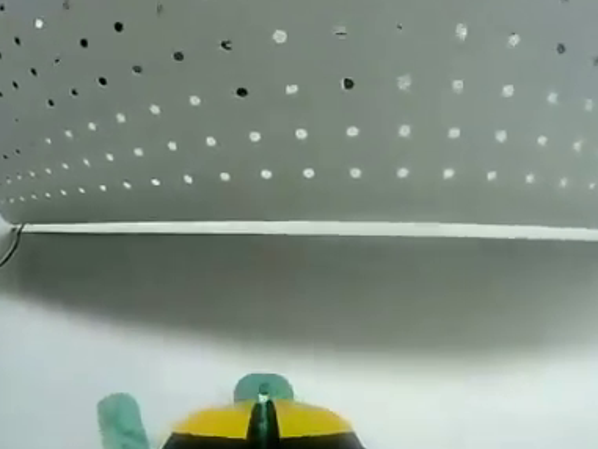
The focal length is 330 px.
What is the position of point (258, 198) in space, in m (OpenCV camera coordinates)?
(-0.025, -0.016, 0.204)

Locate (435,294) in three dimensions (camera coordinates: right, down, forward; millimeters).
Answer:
(78, 38, 176)

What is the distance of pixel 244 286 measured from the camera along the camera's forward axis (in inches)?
7.86

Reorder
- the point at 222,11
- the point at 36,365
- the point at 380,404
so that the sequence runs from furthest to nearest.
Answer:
the point at 36,365 → the point at 380,404 → the point at 222,11

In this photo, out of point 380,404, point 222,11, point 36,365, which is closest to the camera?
point 222,11

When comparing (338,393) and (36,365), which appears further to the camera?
(36,365)

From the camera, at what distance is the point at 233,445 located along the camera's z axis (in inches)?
2.74

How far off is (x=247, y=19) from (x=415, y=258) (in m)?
0.158

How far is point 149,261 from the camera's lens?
0.226 meters

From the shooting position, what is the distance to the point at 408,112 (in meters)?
0.145

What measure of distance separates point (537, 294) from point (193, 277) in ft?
0.726

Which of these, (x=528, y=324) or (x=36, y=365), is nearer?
(x=528, y=324)

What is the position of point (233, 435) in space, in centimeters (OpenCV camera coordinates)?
(-1.6, 5.6, 7.4)

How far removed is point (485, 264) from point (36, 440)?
0.312 metres

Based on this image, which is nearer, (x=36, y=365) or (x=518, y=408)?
(x=518, y=408)

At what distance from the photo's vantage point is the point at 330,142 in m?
0.165

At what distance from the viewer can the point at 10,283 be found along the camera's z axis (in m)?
0.237

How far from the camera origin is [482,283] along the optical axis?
174mm

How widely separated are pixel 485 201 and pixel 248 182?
0.142 meters

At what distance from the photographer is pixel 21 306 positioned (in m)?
0.214

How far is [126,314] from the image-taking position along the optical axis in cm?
19.6

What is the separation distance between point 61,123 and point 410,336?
249 millimetres

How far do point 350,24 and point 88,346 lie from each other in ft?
0.789
